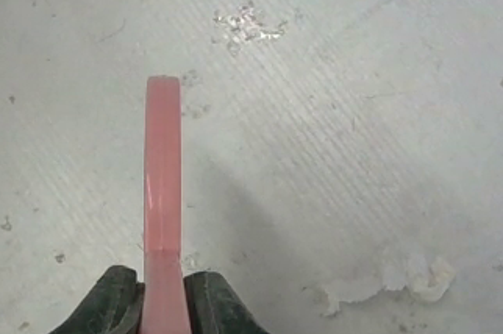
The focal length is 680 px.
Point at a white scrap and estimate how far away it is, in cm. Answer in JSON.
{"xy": [399, 273], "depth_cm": 32.5}
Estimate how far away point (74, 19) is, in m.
0.376
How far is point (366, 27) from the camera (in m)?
0.335
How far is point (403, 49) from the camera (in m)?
0.330
